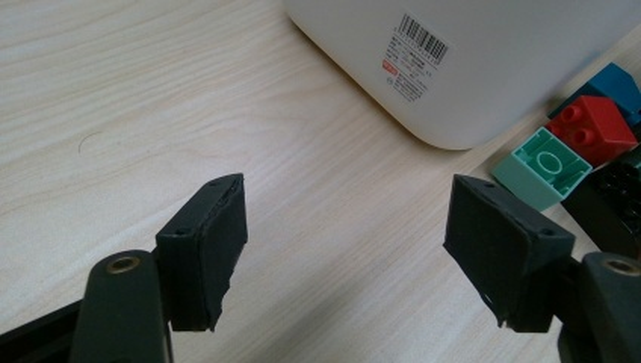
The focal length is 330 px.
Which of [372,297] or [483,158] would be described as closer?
[372,297]

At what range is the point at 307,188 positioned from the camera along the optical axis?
16.3cm

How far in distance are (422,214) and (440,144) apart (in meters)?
0.038

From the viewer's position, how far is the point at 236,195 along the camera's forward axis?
0.303ft

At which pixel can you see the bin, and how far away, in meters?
[484, 68], 0.129 meters

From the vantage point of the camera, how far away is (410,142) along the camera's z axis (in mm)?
186

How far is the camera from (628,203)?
0.160 meters

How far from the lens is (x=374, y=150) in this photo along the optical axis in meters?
0.181

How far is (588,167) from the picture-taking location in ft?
0.536

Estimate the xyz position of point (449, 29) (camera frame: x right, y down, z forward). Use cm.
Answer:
(5.0, -5.8, 12.5)

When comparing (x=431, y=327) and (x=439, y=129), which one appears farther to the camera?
(x=439, y=129)

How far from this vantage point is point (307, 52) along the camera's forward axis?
211 mm

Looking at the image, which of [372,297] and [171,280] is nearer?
[171,280]

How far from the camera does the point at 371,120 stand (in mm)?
191

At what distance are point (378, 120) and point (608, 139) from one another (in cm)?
11.6

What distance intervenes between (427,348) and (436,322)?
0.011 m

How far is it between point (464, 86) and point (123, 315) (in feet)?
0.460

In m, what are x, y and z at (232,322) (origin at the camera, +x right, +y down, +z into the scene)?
(-0.035, 0.056, 0.130)
